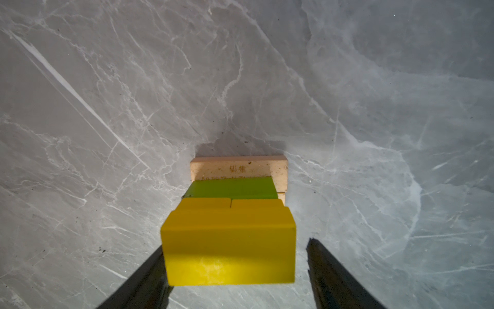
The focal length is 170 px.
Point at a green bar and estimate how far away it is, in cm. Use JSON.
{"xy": [256, 187], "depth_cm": 11.7}
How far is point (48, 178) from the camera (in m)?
0.155
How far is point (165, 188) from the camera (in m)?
0.154
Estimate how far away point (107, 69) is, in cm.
13.4
